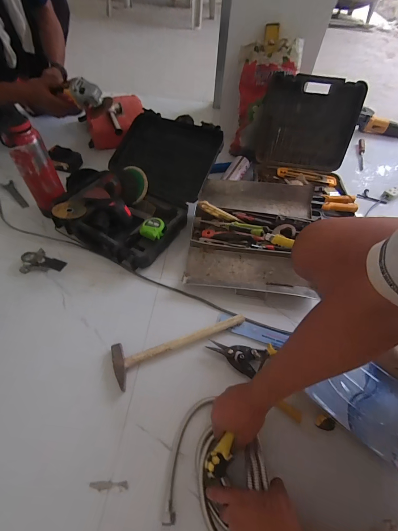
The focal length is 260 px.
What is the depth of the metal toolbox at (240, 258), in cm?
76.7
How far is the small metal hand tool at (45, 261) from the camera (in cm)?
69.8
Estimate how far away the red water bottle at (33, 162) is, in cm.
72.8
